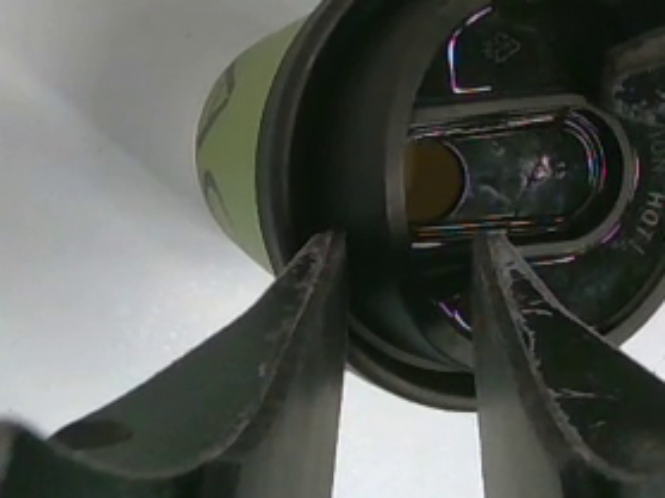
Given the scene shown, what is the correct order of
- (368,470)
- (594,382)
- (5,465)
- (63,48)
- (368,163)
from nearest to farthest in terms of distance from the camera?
(5,465) → (594,382) → (368,163) → (63,48) → (368,470)

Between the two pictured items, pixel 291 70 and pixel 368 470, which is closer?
pixel 291 70

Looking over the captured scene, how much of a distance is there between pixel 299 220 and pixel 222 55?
0.113m

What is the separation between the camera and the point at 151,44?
24.8 centimetres

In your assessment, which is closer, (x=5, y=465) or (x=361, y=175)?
(x=5, y=465)

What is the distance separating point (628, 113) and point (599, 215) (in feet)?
0.068

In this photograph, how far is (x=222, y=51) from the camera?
25.5 cm

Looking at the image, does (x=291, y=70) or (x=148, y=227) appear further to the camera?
(x=148, y=227)

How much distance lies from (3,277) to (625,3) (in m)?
0.165

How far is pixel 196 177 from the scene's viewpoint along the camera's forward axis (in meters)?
0.256

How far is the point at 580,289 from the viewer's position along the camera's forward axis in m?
0.164

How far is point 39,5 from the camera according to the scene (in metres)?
0.236

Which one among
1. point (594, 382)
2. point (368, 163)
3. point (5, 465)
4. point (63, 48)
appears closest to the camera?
point (5, 465)

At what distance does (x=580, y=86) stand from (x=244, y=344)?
85mm

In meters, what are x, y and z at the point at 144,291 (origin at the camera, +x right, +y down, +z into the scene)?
(-0.049, 0.011, 0.255)

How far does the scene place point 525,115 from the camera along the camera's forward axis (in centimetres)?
15.5

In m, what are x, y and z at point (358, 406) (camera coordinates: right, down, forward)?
(0.008, 0.046, 0.284)

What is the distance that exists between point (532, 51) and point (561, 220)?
31mm

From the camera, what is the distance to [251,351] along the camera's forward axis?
0.098 m

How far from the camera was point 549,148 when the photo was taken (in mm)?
159

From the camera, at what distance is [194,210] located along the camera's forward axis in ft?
0.845

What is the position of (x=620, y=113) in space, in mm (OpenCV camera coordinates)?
(48, -23, 151)

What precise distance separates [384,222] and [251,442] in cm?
7.2
